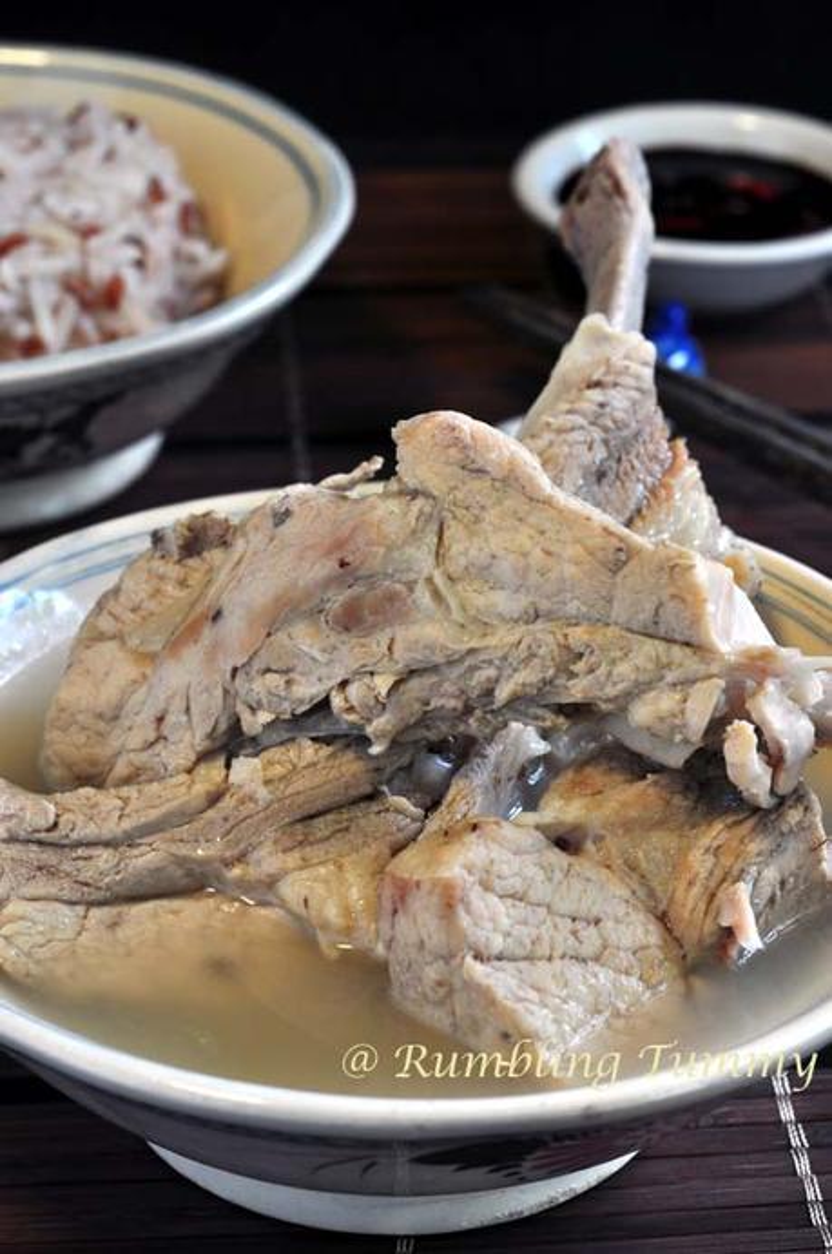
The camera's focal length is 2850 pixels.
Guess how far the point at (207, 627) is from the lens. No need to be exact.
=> 0.49 m
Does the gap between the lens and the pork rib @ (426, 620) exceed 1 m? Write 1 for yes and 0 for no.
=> 0
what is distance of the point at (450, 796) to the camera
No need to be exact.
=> 0.49 m
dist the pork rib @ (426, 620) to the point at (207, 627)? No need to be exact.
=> 0.04 m
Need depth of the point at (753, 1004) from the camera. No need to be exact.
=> 0.48 m
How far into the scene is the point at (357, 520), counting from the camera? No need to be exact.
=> 0.47 m
